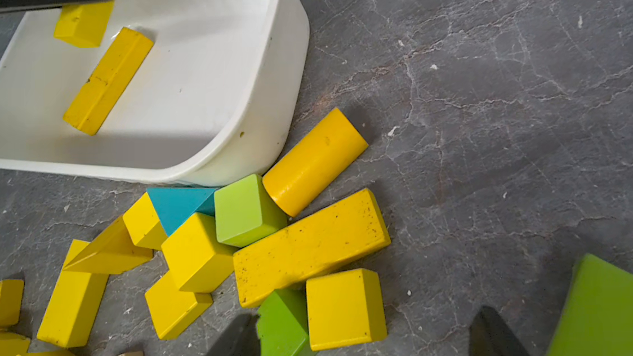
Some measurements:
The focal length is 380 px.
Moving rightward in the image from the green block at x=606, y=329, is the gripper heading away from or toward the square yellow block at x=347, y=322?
away from
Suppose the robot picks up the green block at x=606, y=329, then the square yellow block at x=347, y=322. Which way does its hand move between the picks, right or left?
left
